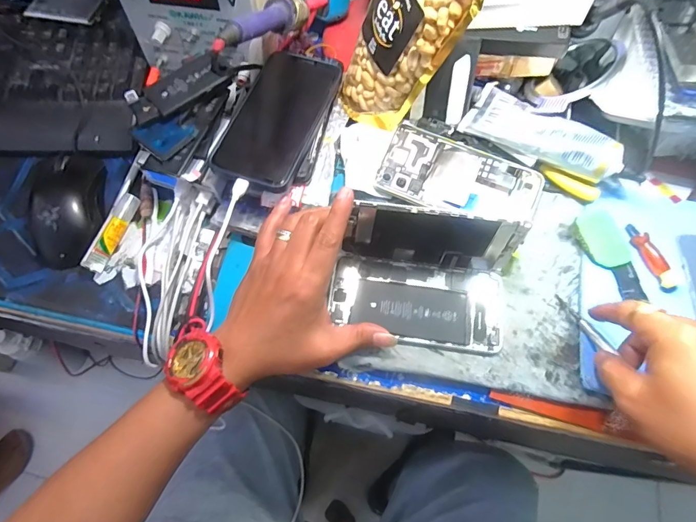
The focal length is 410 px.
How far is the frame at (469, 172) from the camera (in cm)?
40.4
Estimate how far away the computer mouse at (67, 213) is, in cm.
41.6
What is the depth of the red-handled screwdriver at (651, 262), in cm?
37.5
